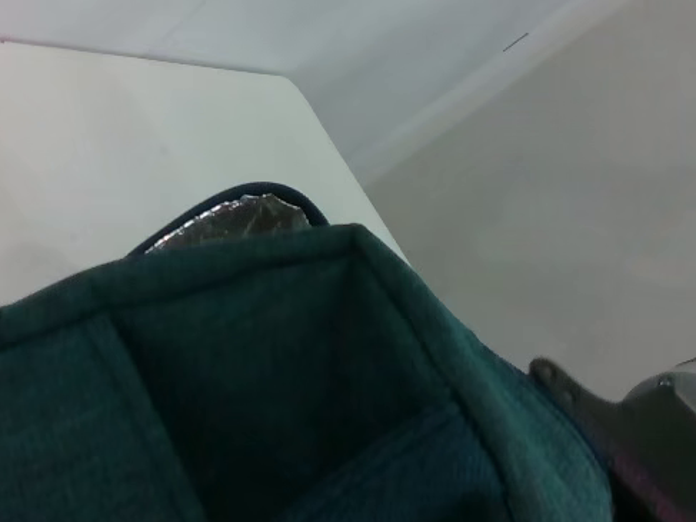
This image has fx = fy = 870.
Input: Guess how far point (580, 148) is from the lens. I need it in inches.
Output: 60.7
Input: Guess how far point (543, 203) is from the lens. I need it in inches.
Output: 62.6
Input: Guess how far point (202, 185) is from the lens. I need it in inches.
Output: 23.3
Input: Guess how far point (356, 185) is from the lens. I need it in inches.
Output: 32.7
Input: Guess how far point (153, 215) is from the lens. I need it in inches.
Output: 20.7
